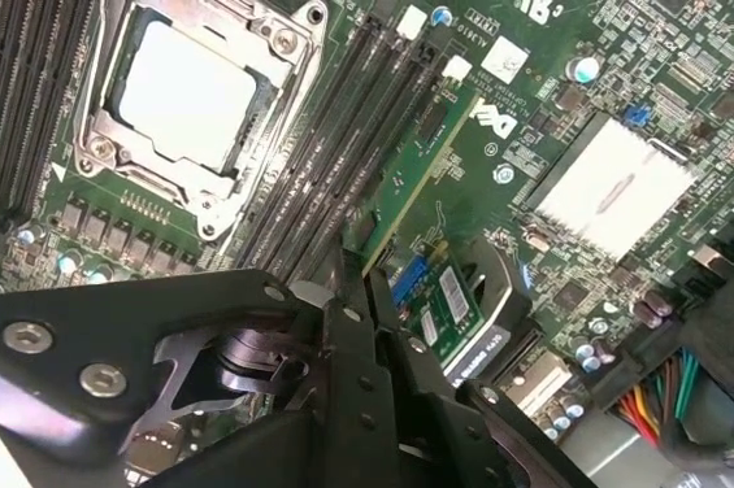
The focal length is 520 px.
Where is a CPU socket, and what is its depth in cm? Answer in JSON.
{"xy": [198, 90], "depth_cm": 18.9}
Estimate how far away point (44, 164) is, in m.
0.213
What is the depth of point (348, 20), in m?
0.181
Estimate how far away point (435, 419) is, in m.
0.098
